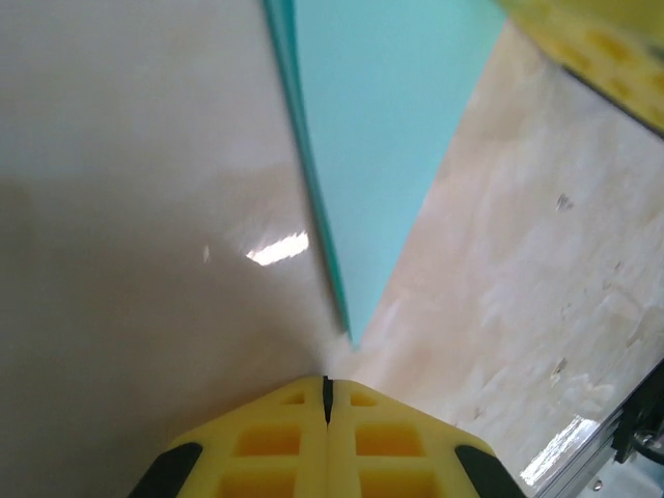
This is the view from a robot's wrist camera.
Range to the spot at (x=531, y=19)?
About 8.3 centimetres.
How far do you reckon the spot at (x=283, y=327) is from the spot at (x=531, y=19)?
Around 8.1 centimetres, point to point.
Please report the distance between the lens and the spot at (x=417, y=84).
That's 8.2 centimetres.
